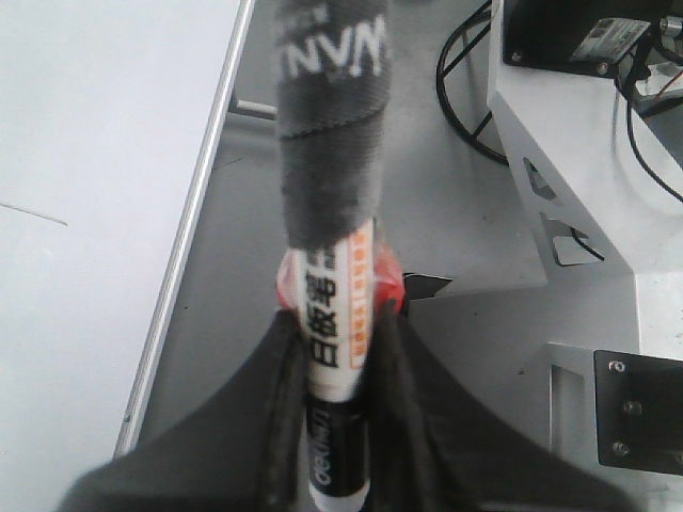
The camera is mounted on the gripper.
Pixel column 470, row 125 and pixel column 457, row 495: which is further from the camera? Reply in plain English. Depth comparison of pixel column 470, row 125 and pixel column 457, row 495: the farther is pixel column 470, row 125.
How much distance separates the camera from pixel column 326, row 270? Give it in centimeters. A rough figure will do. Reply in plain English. The depth of pixel column 326, row 270 is 10 centimeters.
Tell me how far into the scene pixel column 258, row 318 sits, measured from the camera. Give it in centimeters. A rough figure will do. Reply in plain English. The range from the camera to pixel column 258, row 318 is 111 centimeters.
